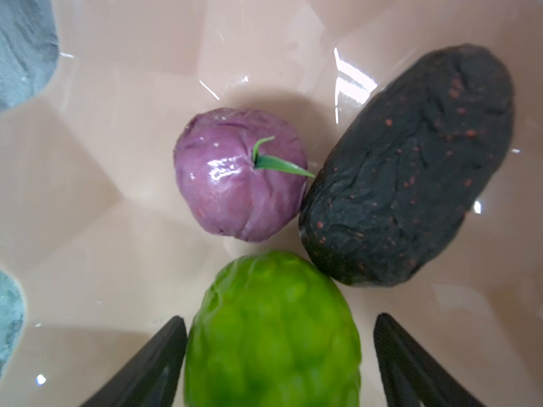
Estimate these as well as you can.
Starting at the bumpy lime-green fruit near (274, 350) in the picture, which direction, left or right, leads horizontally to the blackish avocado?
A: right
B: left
A
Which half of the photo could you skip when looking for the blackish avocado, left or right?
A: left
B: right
A
